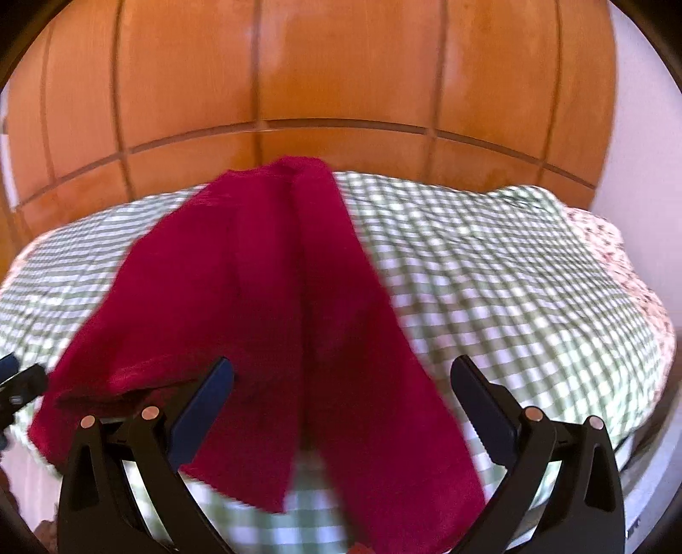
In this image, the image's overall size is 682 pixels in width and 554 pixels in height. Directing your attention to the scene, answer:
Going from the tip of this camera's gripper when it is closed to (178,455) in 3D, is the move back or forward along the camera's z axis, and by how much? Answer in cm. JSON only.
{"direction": "back", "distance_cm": 7.3}

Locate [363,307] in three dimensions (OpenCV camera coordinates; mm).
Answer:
(19, 17, 211)

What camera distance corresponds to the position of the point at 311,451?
151 mm

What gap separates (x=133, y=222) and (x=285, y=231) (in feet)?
1.332

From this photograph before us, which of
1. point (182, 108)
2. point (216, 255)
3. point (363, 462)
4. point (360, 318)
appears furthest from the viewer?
point (182, 108)

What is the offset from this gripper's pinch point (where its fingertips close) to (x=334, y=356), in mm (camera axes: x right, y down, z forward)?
(-5, 14, 58)

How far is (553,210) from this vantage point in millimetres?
492

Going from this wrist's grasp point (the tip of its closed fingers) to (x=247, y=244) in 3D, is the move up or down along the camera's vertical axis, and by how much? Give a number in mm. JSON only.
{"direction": "up", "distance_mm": 80}

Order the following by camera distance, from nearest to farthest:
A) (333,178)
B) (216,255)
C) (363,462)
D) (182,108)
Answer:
(363,462) < (216,255) < (333,178) < (182,108)

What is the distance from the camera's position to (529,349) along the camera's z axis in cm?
22.3

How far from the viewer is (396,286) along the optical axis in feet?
0.918

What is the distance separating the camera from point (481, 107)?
45.7cm

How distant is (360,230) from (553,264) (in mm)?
367

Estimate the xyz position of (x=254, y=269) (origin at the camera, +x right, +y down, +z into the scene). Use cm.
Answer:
(-7.8, -1.5, 22.9)

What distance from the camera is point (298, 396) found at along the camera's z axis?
0.544 feet

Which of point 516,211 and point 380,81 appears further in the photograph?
point 516,211

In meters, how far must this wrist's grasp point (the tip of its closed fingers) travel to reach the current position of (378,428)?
0.065

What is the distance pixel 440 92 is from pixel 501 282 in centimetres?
45.0

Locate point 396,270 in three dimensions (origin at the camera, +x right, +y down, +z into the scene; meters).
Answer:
(0.064, -0.019, 0.299)

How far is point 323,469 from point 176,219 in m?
0.333

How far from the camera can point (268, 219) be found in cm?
29.1

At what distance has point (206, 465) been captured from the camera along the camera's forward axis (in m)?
0.125

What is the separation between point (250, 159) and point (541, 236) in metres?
0.672

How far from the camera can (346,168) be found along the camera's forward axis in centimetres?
56.2

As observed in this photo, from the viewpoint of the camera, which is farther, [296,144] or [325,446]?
[296,144]

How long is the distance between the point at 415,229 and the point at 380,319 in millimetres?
244

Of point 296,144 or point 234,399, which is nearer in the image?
point 234,399
